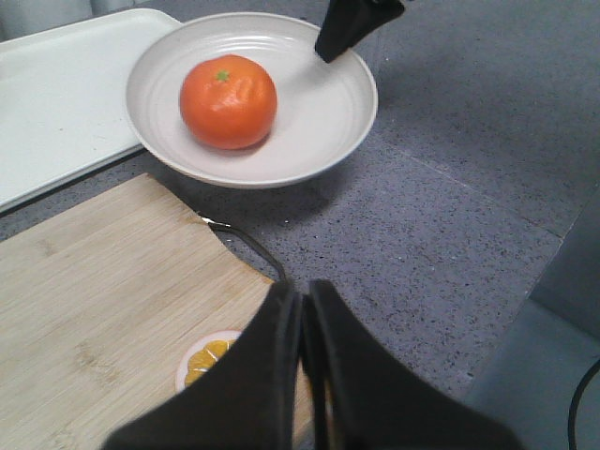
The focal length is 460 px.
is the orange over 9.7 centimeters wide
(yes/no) No.
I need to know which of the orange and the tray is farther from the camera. The tray.
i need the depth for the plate 38.5 centimeters.
